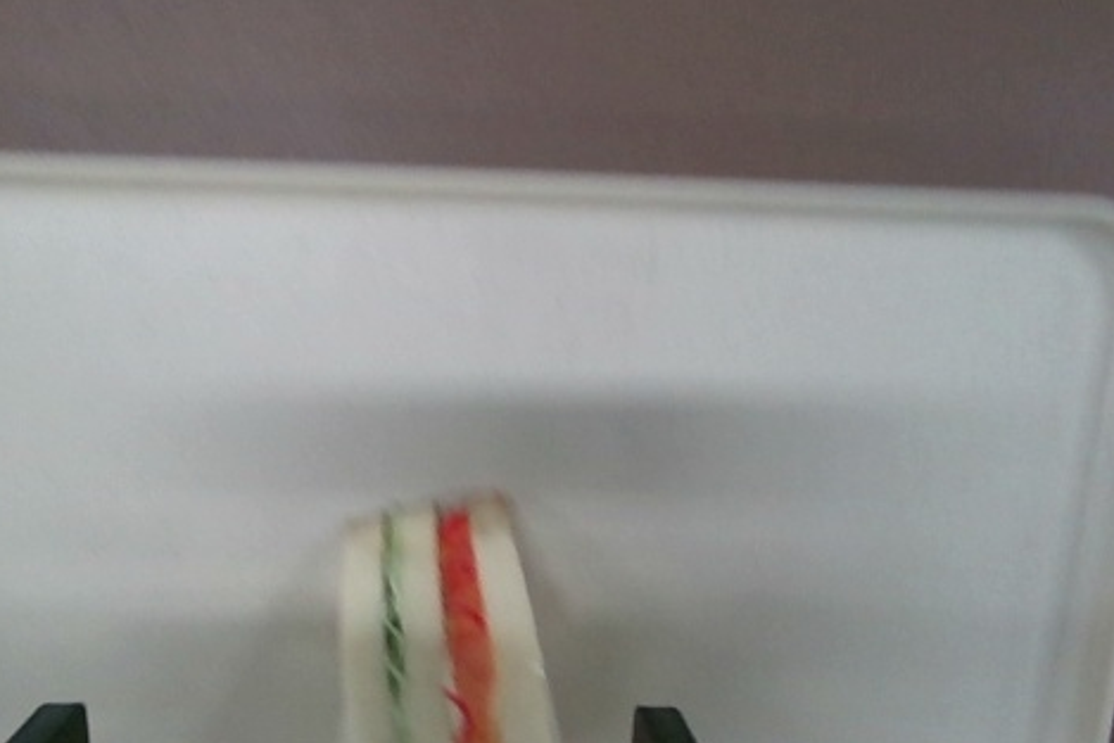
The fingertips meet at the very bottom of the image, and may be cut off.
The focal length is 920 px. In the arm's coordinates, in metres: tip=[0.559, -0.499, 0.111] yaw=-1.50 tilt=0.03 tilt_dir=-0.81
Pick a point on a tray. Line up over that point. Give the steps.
Tray: at (818, 442)
Going straight down, the gripper lands at: (379, 593)
Offset right in the picture ~ 0.127 m
Offset up in the picture ~ 0.030 m
Picture right, in the arm's axes = (cos(yaw), sin(yaw)) = (cos(-1.50), sin(-1.50)) = (0.071, -0.997)
Picture up, in the arm's axes = (-sin(yaw), cos(yaw)) = (0.997, 0.071)
Move = offset right * picture right + offset up * picture up = 0.127 * (0.071, -0.997) + 0.030 * (0.997, 0.071) = (0.039, -0.124) m
Goal = tip + move = (0.559, -0.499) + (0.039, -0.124) = (0.598, -0.623) m
Length of the move = sqrt(0.039**2 + (-0.124)**2) = 0.130 m
Already lined up (within 0.02 m)? 0.130 >= 0.02, so no
